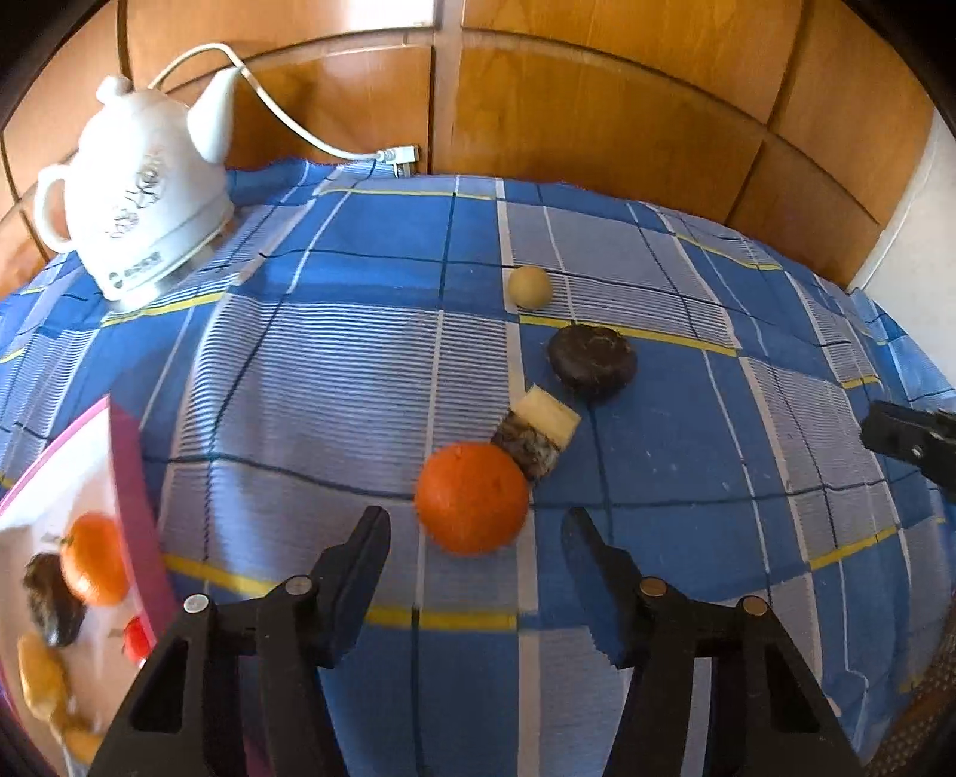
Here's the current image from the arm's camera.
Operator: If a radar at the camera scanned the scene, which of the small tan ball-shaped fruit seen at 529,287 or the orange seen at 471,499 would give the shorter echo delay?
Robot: The orange
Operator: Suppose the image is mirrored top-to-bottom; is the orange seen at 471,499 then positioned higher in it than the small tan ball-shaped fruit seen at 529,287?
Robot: Yes
